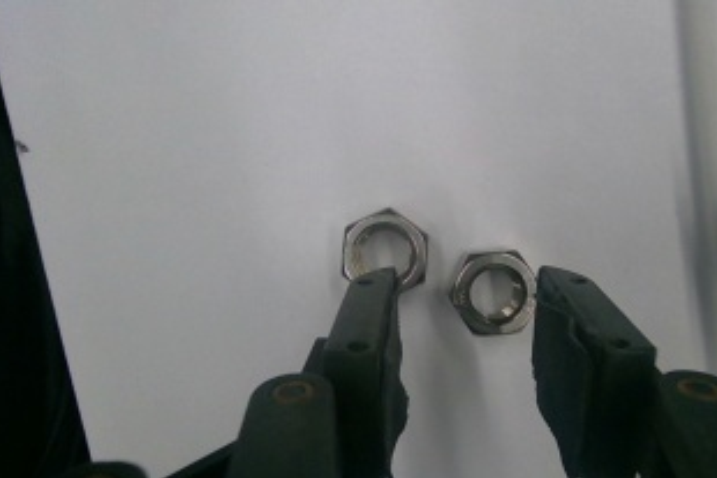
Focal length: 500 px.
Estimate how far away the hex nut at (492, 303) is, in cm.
12.3
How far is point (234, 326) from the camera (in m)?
0.135
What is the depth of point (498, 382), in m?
0.138
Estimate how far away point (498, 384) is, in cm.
13.8
